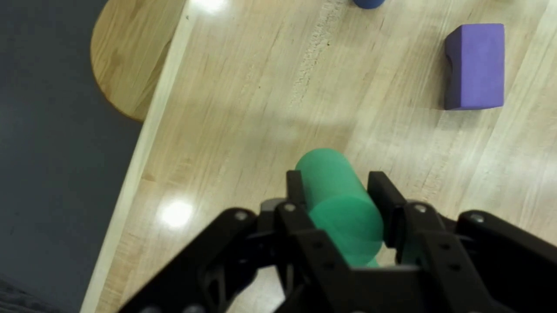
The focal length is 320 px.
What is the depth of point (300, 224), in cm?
11.3
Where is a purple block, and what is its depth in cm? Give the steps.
Pixel: (481, 67)
Opposite edges: (474, 24), (474, 109)
Apparent size = 109 - 24 = 85 px
True size ≈ 7.9 cm
Distance = focal length * true size / apparent size = 320 * 7.9 / 85 = 29.7 cm
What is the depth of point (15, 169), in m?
1.555
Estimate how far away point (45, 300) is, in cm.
155.5
